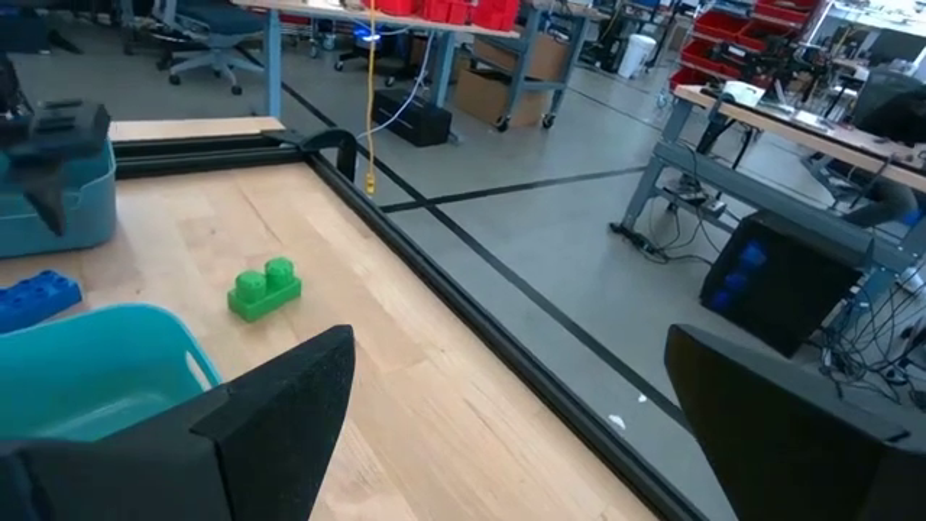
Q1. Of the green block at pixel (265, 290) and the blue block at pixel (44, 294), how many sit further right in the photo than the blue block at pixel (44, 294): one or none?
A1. one

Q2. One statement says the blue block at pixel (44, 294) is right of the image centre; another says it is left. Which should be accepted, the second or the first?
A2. the second

